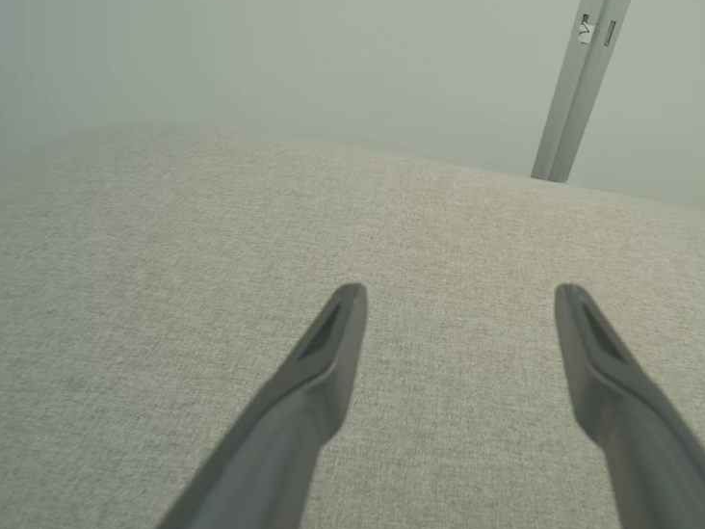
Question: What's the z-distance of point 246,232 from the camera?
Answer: I'd say 32.4 centimetres.

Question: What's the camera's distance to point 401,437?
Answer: Its depth is about 20.3 centimetres.

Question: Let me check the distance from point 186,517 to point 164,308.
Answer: roughly 21.6 centimetres

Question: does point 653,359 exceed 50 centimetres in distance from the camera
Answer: no

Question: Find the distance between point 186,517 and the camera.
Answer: Maybe 6.2 centimetres.

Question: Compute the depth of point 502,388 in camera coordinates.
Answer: I'd say 22.1 centimetres.

